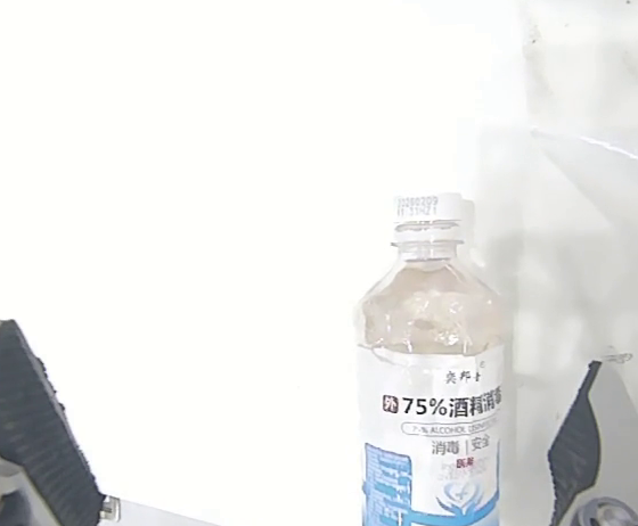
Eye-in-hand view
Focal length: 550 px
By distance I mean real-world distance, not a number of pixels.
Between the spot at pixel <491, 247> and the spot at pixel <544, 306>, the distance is 3.8 cm.
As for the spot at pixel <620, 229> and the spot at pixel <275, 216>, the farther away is the spot at pixel <275, 216>.
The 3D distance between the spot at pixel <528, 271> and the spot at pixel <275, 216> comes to 12.9 cm.
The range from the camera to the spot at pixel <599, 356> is 25.5 cm.
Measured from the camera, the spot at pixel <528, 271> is 26.0 cm away.
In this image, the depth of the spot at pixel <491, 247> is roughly 26.4 cm.
